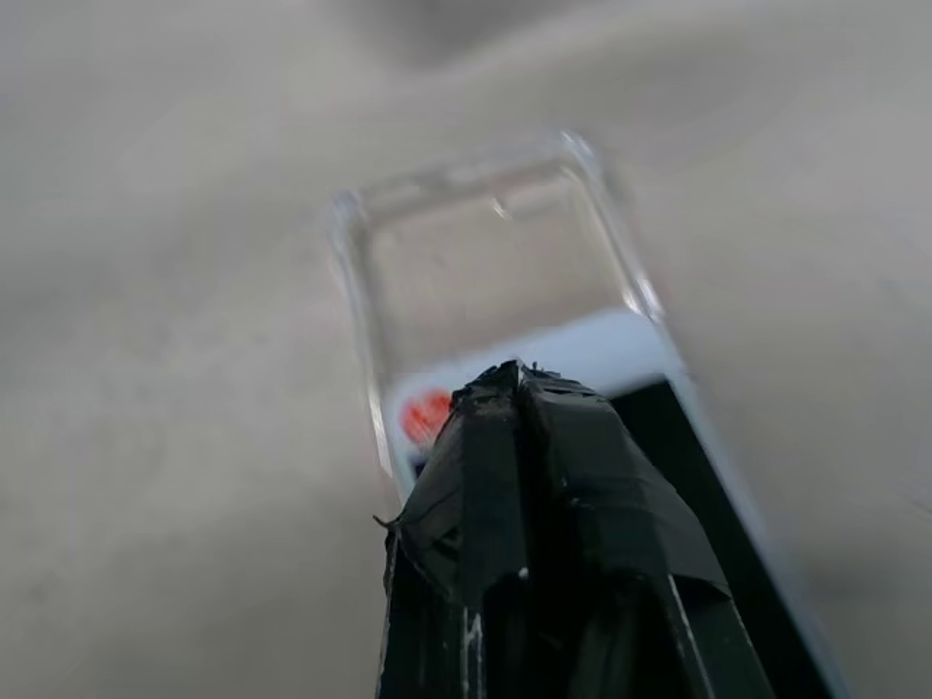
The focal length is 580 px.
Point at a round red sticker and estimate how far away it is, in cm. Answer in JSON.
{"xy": [425, 414], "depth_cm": 10.9}
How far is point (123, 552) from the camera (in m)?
0.11
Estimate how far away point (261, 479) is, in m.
0.11
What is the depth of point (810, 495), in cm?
10.2
